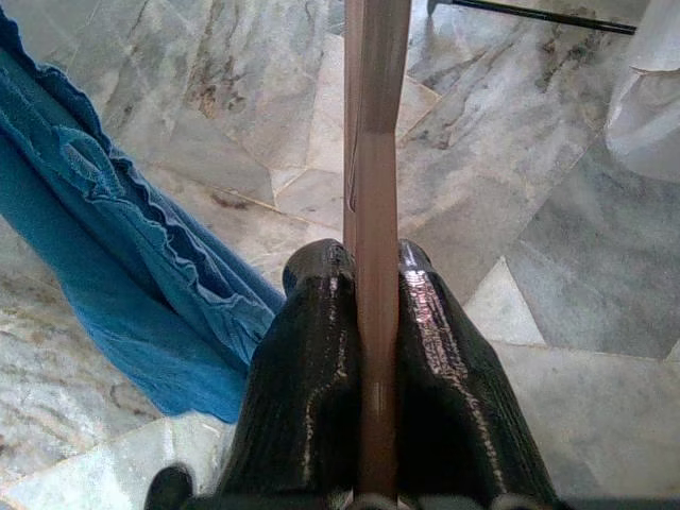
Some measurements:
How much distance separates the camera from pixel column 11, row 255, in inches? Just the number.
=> 33.2
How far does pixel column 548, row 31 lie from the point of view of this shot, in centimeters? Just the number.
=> 100.7
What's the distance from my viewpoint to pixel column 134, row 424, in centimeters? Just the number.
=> 70.8
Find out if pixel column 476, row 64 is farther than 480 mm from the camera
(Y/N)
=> Y
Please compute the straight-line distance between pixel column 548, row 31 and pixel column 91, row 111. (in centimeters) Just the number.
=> 111.6
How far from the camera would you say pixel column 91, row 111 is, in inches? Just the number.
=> 7.0
